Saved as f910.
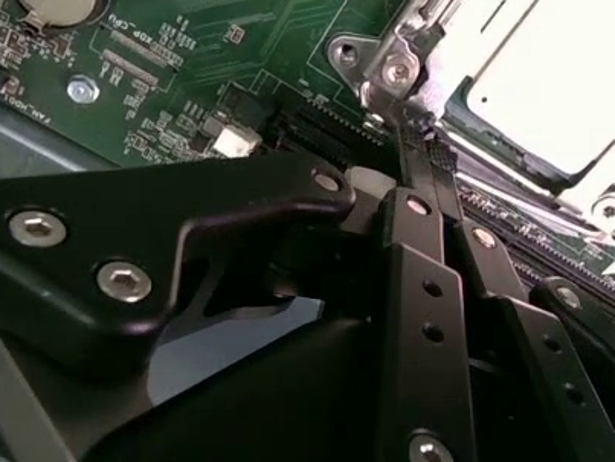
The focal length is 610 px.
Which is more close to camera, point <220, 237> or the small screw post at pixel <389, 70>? Point <220, 237>.
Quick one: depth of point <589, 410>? 8.1 centimetres.
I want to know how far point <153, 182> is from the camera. 9.4 centimetres.
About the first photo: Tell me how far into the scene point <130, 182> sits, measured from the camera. 9.2 centimetres.
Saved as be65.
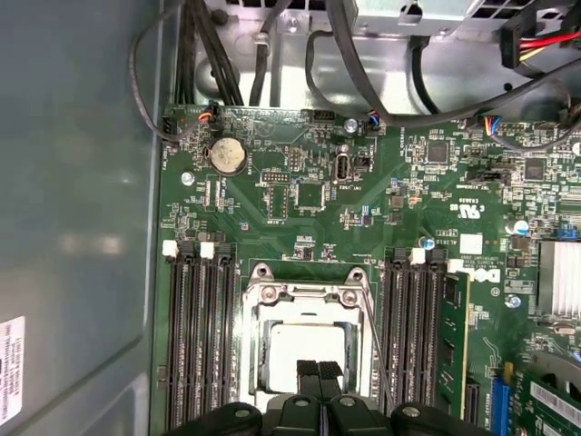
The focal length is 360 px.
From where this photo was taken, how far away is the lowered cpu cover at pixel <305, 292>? 20.5 centimetres.
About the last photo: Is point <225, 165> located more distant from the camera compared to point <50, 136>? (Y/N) Y.
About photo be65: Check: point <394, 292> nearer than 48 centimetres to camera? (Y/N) Y.
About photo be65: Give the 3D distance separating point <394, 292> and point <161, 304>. 13.5 centimetres.
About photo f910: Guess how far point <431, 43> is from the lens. 13.9 centimetres.
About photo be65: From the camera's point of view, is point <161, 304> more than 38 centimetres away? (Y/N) N.
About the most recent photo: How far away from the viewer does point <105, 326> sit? 16.1 centimetres.
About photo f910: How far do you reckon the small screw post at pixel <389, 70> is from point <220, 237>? 7.1 centimetres.
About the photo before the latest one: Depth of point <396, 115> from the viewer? 15.1 centimetres.
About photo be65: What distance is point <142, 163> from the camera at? 19.4 centimetres.
